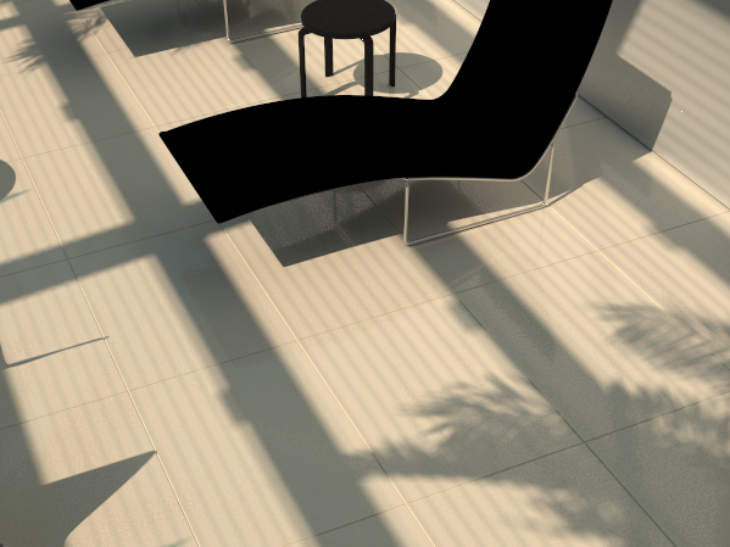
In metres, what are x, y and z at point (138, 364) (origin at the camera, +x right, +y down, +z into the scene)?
(-1.04, 0.41, 4.84)

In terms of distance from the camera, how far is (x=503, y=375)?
15.6 ft

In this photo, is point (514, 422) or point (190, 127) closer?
point (514, 422)

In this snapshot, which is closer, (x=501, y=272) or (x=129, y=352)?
(x=129, y=352)

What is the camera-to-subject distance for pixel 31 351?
4.92m

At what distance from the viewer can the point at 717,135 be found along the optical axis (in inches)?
231

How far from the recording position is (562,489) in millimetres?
4197

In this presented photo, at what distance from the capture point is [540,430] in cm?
447

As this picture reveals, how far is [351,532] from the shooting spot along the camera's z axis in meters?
4.01

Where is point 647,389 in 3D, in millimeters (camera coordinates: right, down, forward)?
(1227, 507, 4678)

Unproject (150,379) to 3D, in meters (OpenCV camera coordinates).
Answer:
(-0.97, 0.47, 4.75)

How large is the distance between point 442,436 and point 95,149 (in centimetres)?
311

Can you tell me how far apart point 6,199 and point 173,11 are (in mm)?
2537

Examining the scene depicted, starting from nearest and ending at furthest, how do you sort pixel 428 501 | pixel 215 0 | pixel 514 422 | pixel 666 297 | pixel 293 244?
pixel 428 501 < pixel 514 422 < pixel 666 297 < pixel 293 244 < pixel 215 0

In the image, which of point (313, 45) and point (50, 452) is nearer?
point (50, 452)

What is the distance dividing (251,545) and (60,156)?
3.26 meters

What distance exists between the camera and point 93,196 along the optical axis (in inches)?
237

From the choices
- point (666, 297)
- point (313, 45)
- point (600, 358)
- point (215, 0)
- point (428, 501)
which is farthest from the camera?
point (215, 0)

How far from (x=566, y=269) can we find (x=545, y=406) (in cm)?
102

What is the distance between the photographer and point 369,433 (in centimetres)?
446

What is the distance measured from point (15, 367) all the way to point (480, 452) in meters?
2.17

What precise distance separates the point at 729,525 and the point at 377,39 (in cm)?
451

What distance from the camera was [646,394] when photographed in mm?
4655
